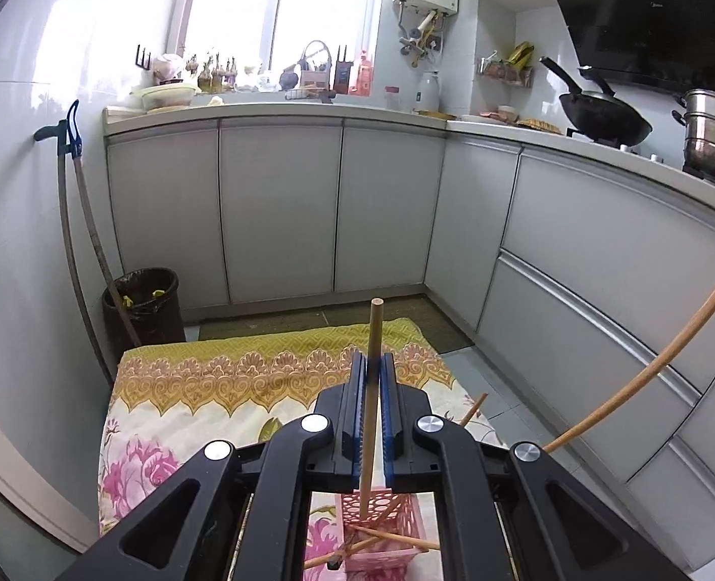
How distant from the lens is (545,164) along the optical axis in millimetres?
664

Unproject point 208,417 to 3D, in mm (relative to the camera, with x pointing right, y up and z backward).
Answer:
(-226, -190, -404)

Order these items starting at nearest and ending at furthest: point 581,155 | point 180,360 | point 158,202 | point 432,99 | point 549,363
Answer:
point 180,360 → point 581,155 → point 549,363 → point 158,202 → point 432,99

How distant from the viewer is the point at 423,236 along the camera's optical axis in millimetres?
1243

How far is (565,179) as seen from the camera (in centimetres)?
61.7

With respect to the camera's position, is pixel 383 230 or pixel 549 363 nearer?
pixel 549 363

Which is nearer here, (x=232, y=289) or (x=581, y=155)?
(x=581, y=155)

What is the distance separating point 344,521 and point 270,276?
943 mm

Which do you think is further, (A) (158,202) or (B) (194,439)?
(A) (158,202)

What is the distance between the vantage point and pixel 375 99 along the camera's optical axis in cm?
139.1

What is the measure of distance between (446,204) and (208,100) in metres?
1.11

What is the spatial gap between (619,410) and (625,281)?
1.022 ft

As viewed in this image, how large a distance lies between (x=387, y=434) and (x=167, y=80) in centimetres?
165.5

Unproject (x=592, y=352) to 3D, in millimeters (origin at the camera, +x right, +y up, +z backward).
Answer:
(573, -156, -592)

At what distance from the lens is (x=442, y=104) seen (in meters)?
1.40

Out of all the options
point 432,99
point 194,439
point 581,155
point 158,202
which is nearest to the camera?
point 194,439

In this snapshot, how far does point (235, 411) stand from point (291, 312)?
0.81m

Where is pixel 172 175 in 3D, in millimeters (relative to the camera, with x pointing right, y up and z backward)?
(-589, 357, -808)

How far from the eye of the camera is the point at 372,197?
1087mm

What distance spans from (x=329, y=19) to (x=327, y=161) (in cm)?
105.2

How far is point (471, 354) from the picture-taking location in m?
1.08

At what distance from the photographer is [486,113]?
1262 millimetres

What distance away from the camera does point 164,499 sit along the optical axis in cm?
4.8
